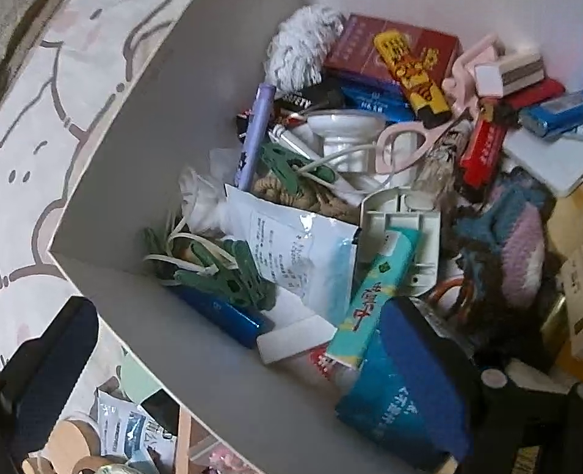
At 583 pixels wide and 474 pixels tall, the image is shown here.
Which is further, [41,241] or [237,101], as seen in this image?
[41,241]

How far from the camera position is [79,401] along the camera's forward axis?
288mm

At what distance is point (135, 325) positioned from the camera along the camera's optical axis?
0.173 m

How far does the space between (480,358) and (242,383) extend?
0.119m

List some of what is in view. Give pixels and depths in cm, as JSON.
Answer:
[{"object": "blue packet", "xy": [386, 408], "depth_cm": 17.1}, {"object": "sachet", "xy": [135, 426], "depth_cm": 25.3}, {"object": "red carton", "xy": [361, 46], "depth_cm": 24.6}, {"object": "bunny-print sheet", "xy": [13, 176], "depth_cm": 40.5}, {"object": "white open box", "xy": [178, 72], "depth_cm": 20.8}]

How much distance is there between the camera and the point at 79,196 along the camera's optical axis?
0.191m

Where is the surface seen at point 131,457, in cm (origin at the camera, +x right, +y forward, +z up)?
(-11.8, 24.2, -18.0)

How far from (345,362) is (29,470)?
0.356 m

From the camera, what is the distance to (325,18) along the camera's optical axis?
0.828 ft

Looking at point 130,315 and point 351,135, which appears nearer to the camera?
point 130,315

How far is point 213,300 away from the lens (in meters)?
0.249

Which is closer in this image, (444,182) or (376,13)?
(444,182)

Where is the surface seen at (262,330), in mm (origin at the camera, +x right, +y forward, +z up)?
(-18, 241, -61)

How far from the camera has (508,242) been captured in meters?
0.159

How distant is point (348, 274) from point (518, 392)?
121mm

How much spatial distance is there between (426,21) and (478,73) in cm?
7.2

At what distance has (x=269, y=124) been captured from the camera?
0.796ft

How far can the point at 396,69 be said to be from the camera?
0.717 feet
